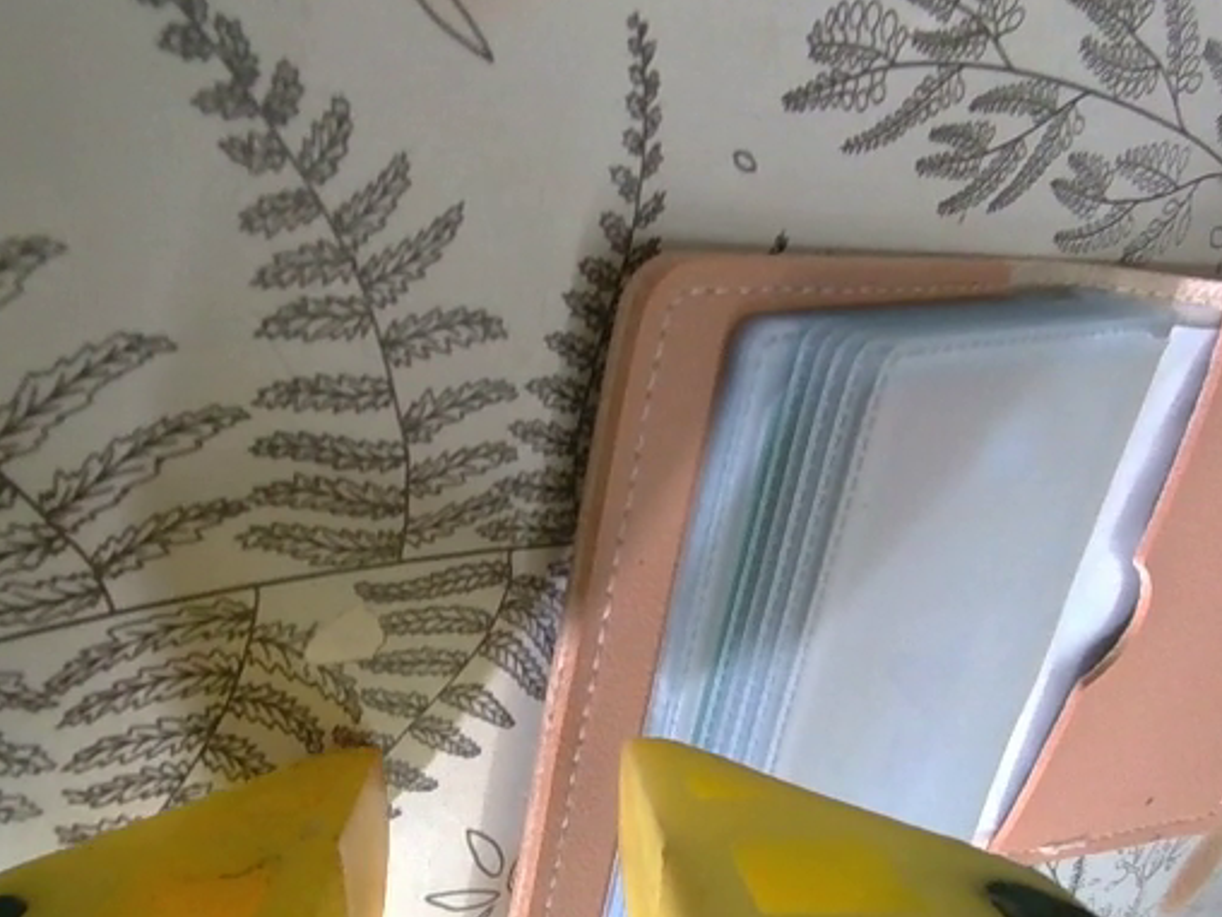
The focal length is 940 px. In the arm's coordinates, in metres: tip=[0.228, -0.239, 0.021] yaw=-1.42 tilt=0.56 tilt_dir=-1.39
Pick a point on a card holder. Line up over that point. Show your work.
Card holder: pixel (1134, 768)
Going straight down, the gripper lands at: (468, 747)
Offset right in the image ≈ 0.121 m
Offset up in the image ≈ -0.050 m
Image right, in the arm's axes = (cos(yaw), sin(yaw)) = (cos(-1.42), sin(-1.42)) = (0.150, -0.989)
Image up, in the arm's axes = (-sin(yaw), cos(yaw)) = (0.989, 0.150)
Move = offset right * image right + offset up * image up = 0.121 * (0.150, -0.989) + (-0.050) * (0.989, 0.150) = (-0.031, -0.127) m
Goal = tip + move = (0.228, -0.239) + (-0.031, -0.127) = (0.197, -0.366) m
Length of the move = sqrt((-0.031)^2 + (-0.127)^2) = 0.131 m
Already lined up (within 0.02 m)? 0.131 >= 0.02, so no
